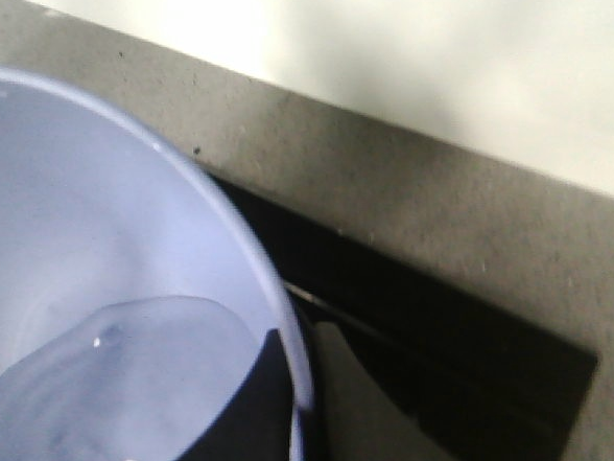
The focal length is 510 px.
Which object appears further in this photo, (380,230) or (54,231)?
(380,230)

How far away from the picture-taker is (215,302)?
0.473 ft

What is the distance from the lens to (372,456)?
67 millimetres

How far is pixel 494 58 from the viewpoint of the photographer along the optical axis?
1.057 feet

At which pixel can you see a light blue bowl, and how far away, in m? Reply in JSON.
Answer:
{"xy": [93, 227], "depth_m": 0.145}

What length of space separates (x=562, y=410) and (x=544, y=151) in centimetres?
17.3

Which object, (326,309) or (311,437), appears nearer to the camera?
(311,437)

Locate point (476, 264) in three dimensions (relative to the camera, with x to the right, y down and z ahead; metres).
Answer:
(0.115, 0.023, 0.347)

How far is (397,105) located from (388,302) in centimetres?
16.1

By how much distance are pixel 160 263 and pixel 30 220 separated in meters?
0.038

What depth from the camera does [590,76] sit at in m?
0.297

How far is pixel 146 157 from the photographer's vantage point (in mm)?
128

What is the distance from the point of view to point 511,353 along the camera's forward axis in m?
0.312

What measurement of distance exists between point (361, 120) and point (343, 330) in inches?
7.12

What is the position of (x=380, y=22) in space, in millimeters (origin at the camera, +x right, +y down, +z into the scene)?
(50, -142, 351)

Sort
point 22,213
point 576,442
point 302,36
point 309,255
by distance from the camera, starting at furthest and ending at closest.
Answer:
point 302,36 > point 309,255 > point 576,442 > point 22,213

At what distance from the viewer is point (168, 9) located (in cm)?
47.0

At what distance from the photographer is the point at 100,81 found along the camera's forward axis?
52.0 cm
